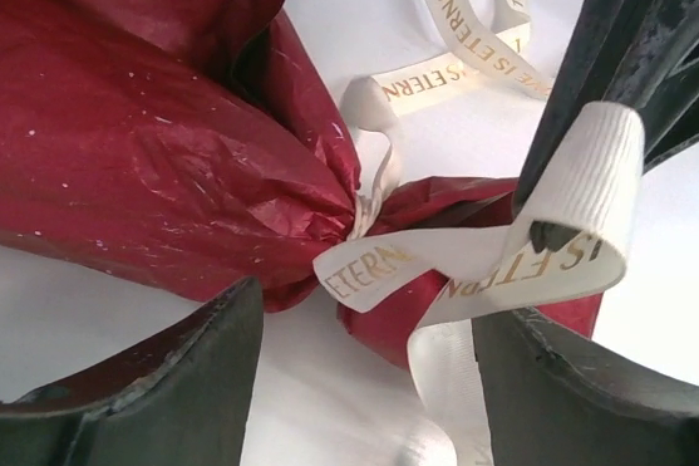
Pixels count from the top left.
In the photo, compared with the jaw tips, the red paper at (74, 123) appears higher.
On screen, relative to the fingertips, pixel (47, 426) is lower.
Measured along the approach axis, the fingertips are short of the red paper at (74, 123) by 36 millimeters.
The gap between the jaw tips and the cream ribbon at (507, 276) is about 54 millimeters.
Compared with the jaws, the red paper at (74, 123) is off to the left.
